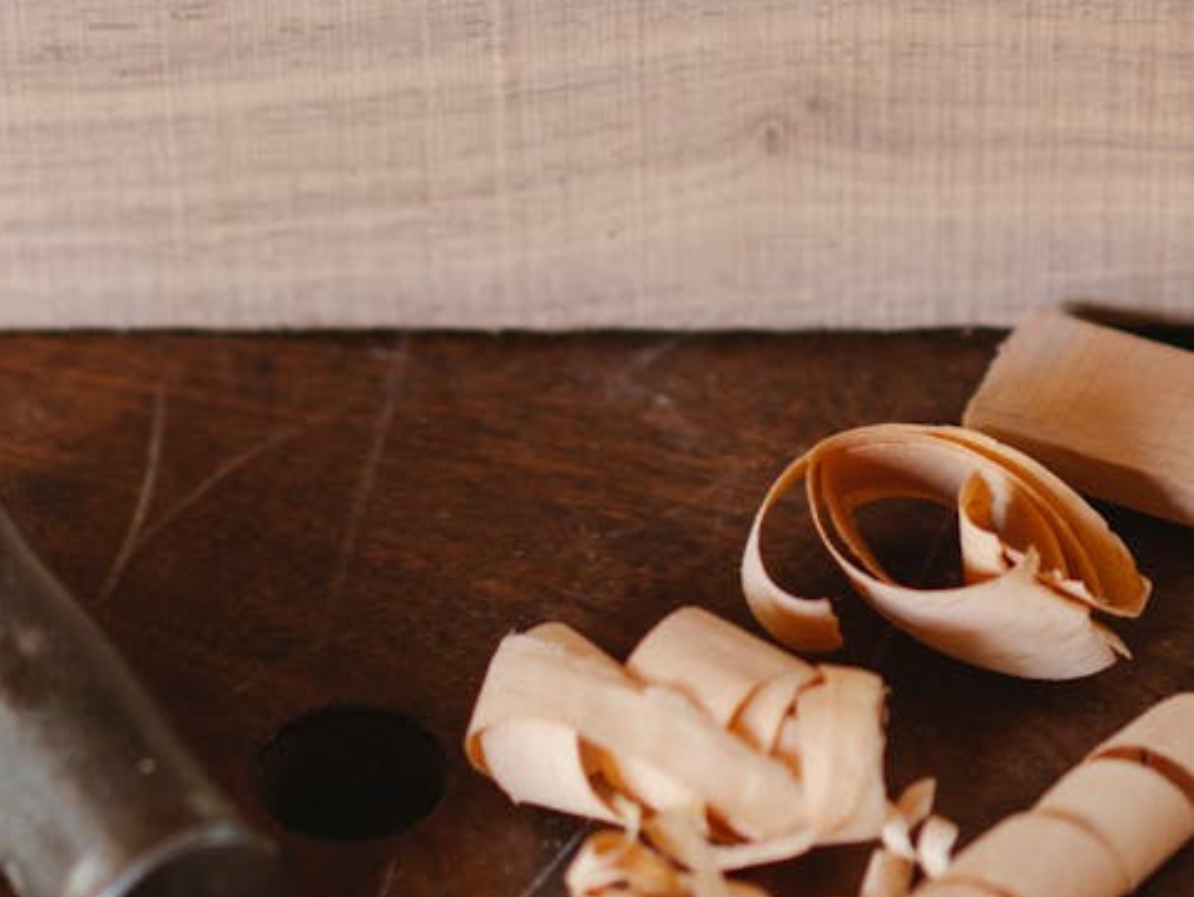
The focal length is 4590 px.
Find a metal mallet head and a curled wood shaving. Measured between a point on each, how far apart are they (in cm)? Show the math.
Metal mallet head: pixel (48, 739), depth ≈ 53.9 cm
Curled wood shaving: pixel (684, 791), depth ≈ 55.3 cm
Difference in the image plane ≈ 7.7 cm
Depth difference = 55.3 − 53.9 = 1.4 cm
Total distance = √(difference in the image plane² + depth difference²) = √(7.7² + 1.4²) = 7.8 cm
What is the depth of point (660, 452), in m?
0.61
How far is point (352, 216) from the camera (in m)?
0.63
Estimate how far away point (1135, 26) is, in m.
0.60
